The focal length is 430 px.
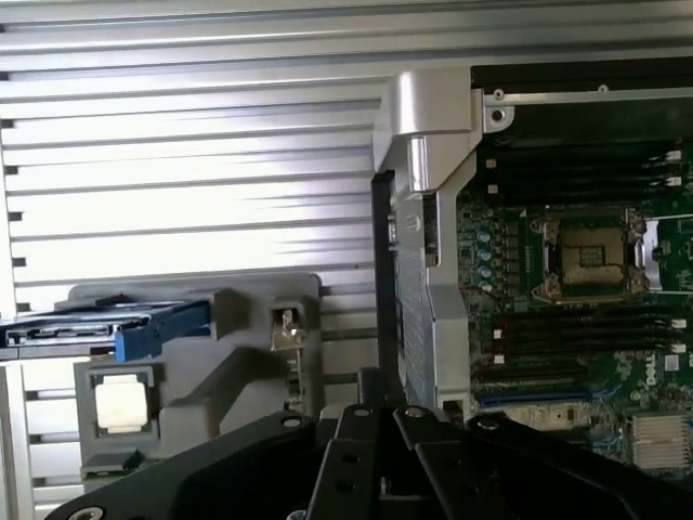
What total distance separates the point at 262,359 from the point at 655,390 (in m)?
0.340

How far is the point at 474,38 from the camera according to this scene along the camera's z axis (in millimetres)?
355

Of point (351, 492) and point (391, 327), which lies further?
point (391, 327)

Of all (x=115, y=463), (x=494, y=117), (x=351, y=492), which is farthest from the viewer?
(x=115, y=463)

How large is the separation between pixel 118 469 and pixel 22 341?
0.183 metres

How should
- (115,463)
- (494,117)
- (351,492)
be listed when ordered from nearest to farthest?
1. (351,492)
2. (494,117)
3. (115,463)

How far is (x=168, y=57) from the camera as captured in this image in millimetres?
357

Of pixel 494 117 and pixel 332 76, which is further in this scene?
pixel 332 76

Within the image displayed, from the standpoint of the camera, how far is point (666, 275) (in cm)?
36.0

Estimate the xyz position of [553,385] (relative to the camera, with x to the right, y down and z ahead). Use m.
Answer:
(0.178, 0.103, 0.362)

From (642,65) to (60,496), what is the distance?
0.524m

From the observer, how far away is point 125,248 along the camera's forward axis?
36.6 centimetres

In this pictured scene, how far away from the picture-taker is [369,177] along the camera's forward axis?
36.2cm

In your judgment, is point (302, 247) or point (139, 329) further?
point (302, 247)

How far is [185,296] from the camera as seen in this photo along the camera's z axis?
1.158ft

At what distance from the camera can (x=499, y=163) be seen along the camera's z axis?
13.85 inches

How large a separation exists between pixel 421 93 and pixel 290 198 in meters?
0.186

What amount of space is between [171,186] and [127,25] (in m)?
0.141

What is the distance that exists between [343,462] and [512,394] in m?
0.316

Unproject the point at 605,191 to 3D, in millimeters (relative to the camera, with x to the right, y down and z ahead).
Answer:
(217, -62, 353)

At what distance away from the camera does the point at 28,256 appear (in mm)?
365

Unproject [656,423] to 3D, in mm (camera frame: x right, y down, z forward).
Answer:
(264, 135, 359)

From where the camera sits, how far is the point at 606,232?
13.91 inches
